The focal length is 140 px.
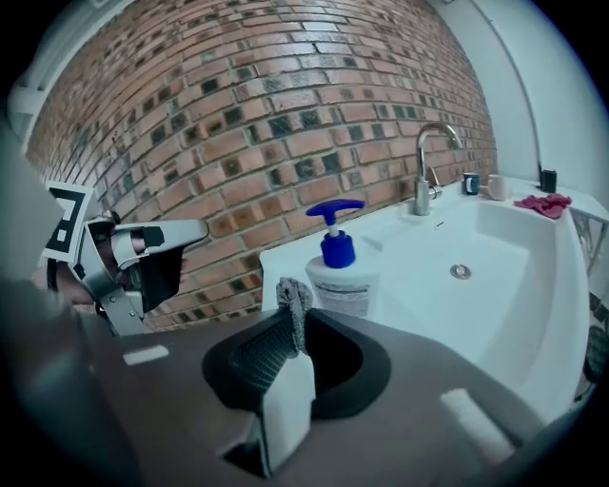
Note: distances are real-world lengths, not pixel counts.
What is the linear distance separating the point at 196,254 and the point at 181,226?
28.6cm

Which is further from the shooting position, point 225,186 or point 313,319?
point 225,186

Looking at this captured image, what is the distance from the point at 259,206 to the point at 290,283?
281mm

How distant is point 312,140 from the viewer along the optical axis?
1.043 feet

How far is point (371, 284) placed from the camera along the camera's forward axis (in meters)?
0.114

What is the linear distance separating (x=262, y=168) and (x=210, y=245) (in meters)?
0.245

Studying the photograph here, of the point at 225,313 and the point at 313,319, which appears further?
the point at 225,313

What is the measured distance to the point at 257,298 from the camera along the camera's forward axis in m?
0.430

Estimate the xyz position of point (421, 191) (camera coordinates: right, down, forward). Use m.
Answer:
(0.350, -0.140, 0.341)

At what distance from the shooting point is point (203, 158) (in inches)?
11.11

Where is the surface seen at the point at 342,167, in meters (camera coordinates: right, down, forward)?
(0.107, -0.190, 0.353)

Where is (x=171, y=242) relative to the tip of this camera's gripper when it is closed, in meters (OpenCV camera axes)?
(-0.124, -0.050, 0.009)

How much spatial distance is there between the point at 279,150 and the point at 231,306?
48.7cm

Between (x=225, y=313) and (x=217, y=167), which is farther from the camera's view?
(x=225, y=313)

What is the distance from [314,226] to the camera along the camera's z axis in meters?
0.393

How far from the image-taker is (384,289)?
10.55 inches

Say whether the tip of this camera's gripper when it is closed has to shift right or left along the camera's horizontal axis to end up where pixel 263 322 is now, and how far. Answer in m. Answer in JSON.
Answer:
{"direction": "left", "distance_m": 0.018}

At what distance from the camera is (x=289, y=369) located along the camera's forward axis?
0.188 metres

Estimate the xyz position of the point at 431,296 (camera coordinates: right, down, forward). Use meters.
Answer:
(0.270, 0.119, 0.228)

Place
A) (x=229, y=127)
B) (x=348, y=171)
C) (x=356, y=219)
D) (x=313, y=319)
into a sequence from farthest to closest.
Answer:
(x=356, y=219)
(x=348, y=171)
(x=229, y=127)
(x=313, y=319)

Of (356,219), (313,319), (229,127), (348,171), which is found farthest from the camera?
(356,219)

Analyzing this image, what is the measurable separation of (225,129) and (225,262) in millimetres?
349

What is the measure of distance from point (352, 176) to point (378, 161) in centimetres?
10.1

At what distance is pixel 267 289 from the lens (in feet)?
0.918

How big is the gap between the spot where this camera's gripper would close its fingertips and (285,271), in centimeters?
25.2

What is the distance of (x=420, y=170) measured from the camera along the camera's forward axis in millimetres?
321

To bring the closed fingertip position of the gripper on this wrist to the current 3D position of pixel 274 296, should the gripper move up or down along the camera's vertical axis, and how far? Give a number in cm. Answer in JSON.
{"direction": "down", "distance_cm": 5.5}
